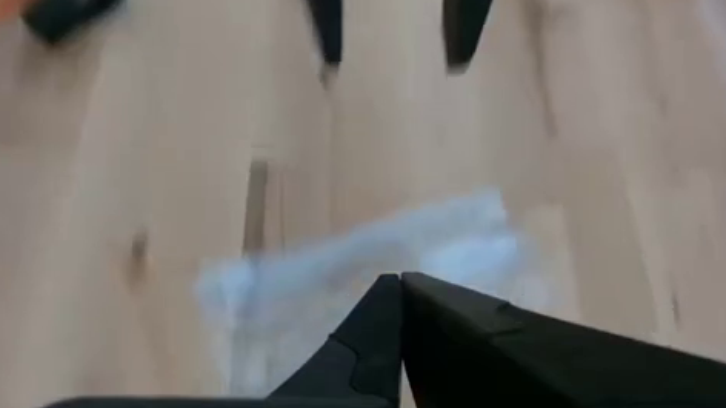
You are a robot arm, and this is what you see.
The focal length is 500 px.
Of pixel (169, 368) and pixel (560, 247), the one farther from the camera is pixel (560, 247).
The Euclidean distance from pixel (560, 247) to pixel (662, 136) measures 11.1 centimetres.
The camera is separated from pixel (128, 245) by 24.2 centimetres.
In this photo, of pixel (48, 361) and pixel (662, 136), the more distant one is pixel (662, 136).
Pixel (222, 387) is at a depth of 22.4 centimetres.
